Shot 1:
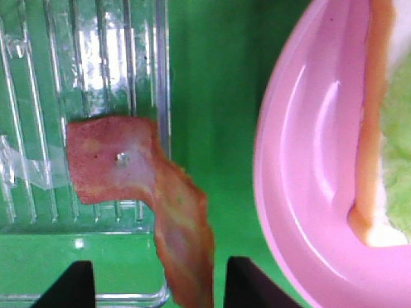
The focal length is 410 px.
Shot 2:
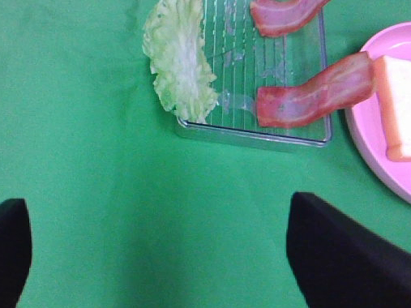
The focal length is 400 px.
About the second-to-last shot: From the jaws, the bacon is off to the left as seen in the photo.
